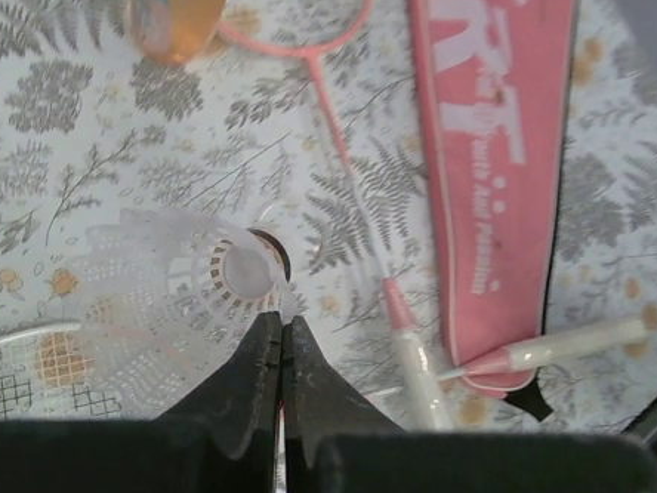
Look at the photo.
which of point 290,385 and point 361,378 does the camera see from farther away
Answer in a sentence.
Point 361,378 is the more distant one.
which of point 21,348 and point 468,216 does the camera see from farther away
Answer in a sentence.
Point 468,216 is the more distant one.
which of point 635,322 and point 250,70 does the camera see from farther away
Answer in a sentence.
Point 635,322 is the more distant one.
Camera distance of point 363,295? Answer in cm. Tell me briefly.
51 cm or so.
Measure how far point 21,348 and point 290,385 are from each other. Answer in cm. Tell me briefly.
~36 cm
